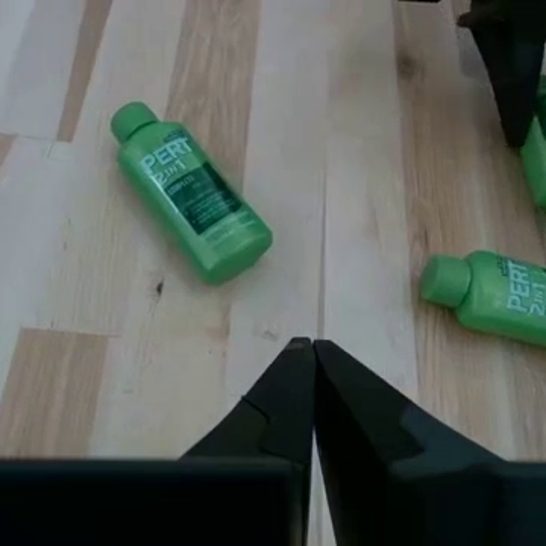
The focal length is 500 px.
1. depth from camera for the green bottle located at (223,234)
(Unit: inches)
8.5 in
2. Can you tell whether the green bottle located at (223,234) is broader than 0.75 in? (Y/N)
Y
